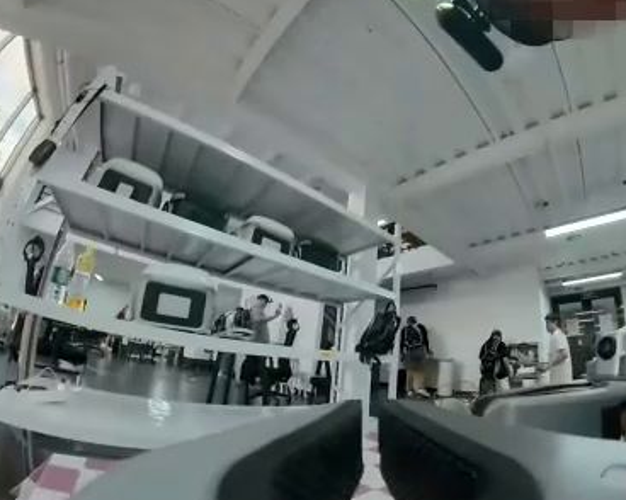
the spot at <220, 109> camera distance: 7.1 ft
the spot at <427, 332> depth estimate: 16.6 ft
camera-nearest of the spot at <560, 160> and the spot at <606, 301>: The spot at <560, 160>
